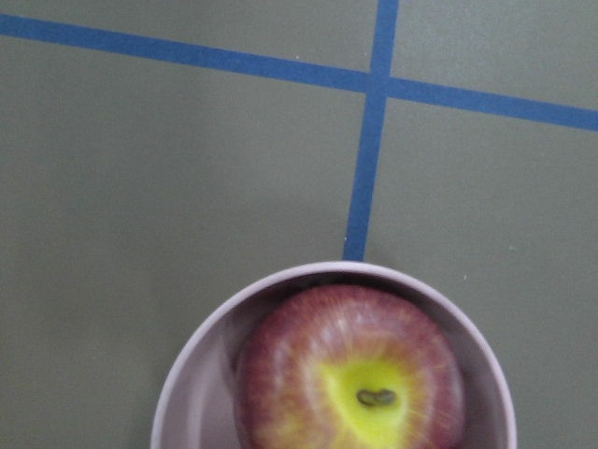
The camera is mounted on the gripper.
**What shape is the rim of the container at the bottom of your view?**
Round, like a circle.

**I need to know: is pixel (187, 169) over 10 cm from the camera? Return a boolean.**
True

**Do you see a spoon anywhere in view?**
No, there is no spoon in view.

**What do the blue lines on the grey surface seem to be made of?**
They seem to be made of adhesive tape.

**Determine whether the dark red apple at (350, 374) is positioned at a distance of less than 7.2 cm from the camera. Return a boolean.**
False

